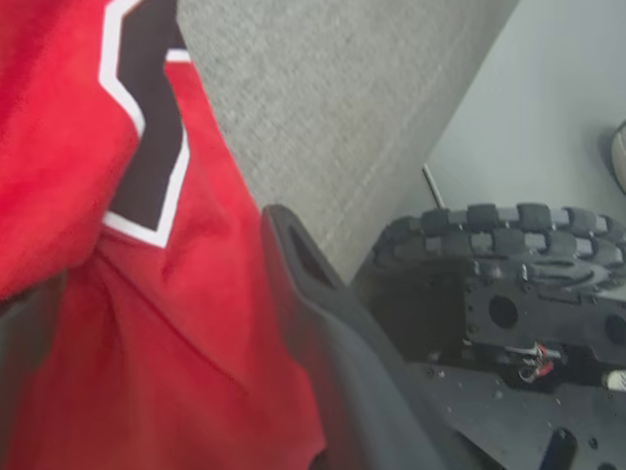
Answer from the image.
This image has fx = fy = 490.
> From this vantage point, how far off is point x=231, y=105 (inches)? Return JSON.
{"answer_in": 5.9}
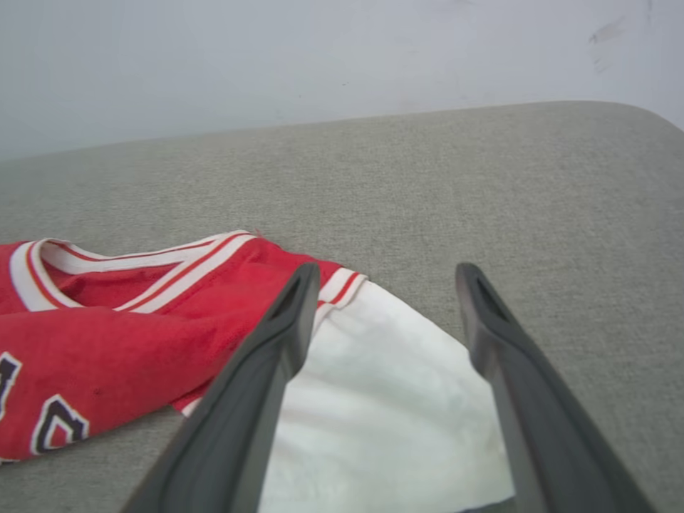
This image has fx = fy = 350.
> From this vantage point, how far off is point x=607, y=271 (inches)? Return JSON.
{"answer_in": 7.5}
